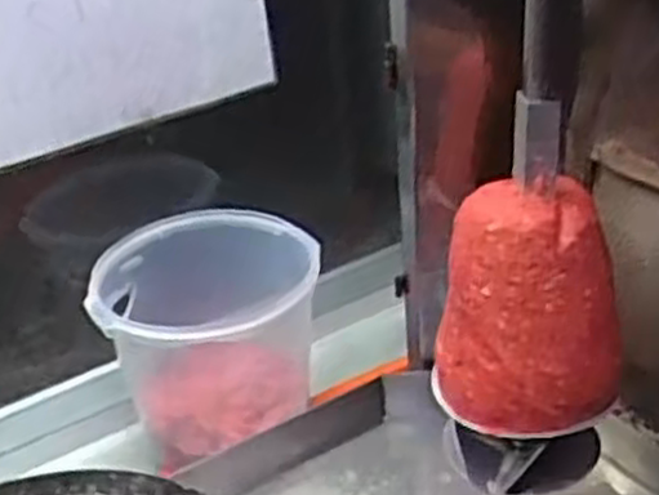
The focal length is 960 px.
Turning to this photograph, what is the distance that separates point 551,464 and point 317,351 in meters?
0.449

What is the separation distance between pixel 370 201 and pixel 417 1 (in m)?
0.732

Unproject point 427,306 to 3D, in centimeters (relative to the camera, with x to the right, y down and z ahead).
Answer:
(10.2, 6.1, 100.2)

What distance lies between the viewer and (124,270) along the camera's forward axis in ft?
3.034

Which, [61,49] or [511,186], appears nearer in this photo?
[511,186]

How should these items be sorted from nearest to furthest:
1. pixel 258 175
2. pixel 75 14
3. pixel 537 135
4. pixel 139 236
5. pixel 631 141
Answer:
pixel 537 135, pixel 631 141, pixel 75 14, pixel 139 236, pixel 258 175

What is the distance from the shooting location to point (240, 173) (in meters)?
1.354

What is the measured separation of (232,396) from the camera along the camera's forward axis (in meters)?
0.900

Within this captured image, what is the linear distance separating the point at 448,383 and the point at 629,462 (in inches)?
10.17

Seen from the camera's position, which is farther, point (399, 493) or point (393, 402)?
point (393, 402)

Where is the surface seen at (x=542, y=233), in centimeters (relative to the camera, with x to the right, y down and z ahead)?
(13.4, -0.9, 60.0)

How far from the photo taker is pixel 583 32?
687 mm

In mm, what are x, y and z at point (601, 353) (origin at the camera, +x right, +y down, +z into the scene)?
(178, 70, 627)

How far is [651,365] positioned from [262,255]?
40.9cm

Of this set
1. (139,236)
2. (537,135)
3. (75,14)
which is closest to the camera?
(537,135)

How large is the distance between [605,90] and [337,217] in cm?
85.3

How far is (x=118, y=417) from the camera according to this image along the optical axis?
3.213ft

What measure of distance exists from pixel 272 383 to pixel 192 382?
3.03 inches

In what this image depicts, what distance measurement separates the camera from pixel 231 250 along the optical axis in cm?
96.4

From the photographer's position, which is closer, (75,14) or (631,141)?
(631,141)

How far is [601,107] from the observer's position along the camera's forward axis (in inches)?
27.48

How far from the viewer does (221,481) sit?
83.4 cm

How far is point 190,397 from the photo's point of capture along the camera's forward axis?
2.906ft
